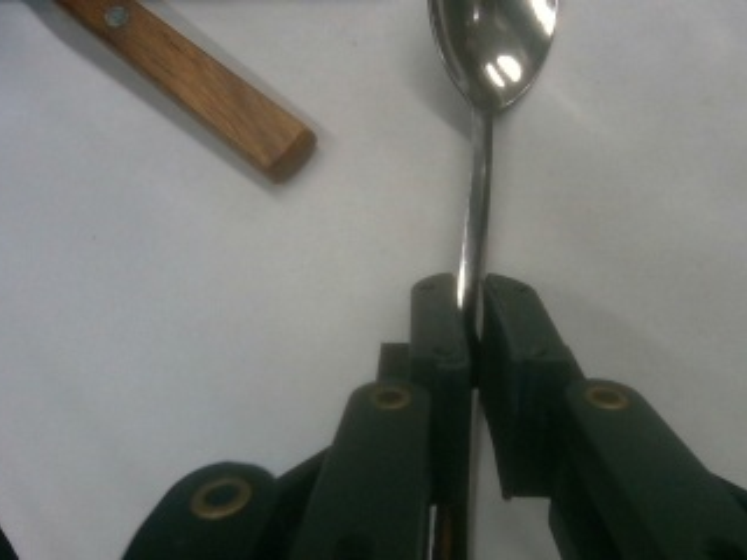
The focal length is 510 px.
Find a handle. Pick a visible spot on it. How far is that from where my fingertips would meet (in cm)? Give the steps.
Where the fingertips would meet: at (461, 309), depth ~ 11.2 cm
Handle: at (255, 124), depth ~ 12.3 cm
Ahead = object depth - fingertip depth = 12.3 - 11.2 = 1.1 cm
Right of the fingertips ~ -4.9 cm
Down from the fingertips ~ -4.4 cm
Distance = sqrt(ahead**2 + right**2 + down**2) = sqrt(1.1**2 + (-4.9)**2 + (-4.4)**2) = 6.7 cm
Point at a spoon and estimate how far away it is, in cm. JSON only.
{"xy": [493, 33], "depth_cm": 10.9}
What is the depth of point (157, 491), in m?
0.113
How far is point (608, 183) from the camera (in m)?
0.120
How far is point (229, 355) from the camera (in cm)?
12.0
